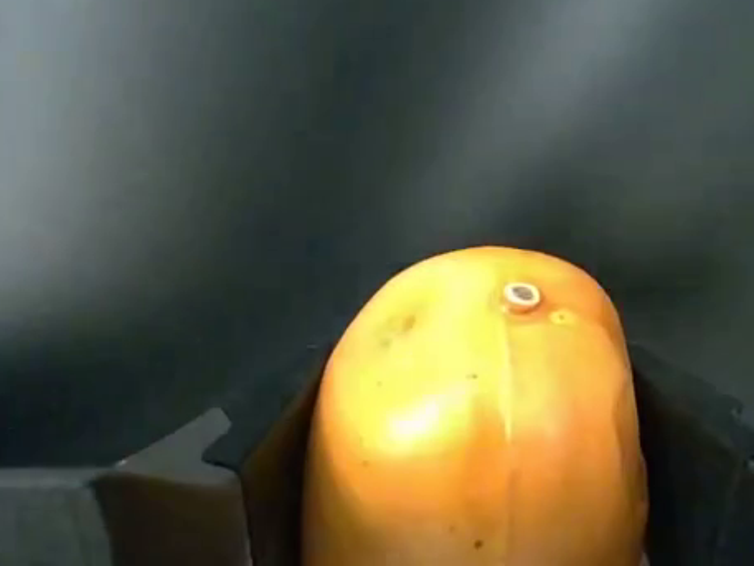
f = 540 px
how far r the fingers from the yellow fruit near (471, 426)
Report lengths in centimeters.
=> around 4.5 cm
